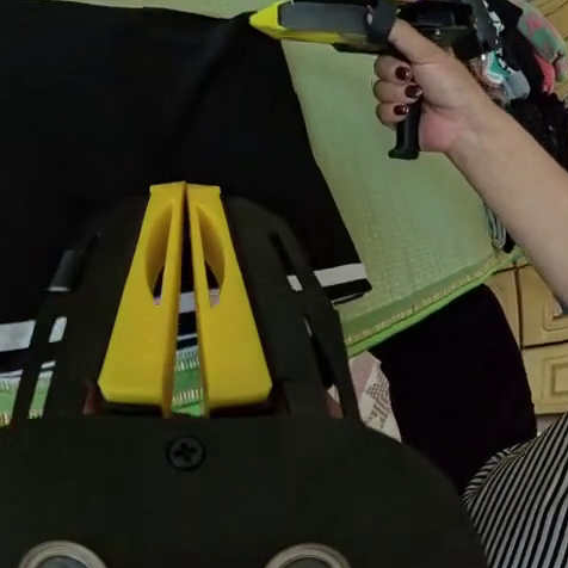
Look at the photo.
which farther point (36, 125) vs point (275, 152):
point (275, 152)
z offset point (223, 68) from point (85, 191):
0.10 m
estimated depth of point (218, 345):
0.08 m
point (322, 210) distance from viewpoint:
0.36 m
